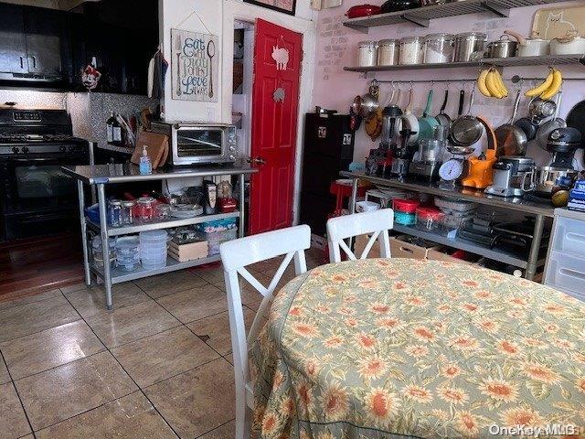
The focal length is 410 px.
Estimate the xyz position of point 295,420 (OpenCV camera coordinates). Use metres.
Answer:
(0.01, 0.50, 1.04)

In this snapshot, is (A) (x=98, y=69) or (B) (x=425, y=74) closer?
(B) (x=425, y=74)

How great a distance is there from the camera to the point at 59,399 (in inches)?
78.2

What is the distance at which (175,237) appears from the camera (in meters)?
3.38

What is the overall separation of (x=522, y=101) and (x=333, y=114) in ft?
5.53

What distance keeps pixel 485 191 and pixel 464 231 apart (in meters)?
0.33

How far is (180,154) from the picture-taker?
123 inches

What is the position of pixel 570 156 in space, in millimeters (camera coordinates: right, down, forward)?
(1787, -402, 2660)

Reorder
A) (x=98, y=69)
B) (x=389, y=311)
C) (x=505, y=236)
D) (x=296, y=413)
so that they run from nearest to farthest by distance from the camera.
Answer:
(x=296, y=413) → (x=389, y=311) → (x=505, y=236) → (x=98, y=69)

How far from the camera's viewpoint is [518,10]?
292 cm

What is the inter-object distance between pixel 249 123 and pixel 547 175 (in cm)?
272

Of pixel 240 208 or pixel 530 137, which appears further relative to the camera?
pixel 240 208

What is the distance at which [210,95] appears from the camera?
144 inches

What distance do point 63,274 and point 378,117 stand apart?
3.05 m

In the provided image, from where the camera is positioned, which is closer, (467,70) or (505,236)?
(505,236)

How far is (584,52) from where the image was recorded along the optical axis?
2.46m

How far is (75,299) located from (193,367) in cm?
127

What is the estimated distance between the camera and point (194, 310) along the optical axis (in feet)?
9.62

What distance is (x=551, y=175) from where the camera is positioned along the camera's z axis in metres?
2.60

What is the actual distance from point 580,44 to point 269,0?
8.56ft

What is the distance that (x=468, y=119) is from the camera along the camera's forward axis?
3.07 meters

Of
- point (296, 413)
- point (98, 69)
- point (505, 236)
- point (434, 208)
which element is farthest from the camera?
point (98, 69)

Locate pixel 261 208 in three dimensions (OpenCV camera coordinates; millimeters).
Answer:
(-315, -108, 4266)
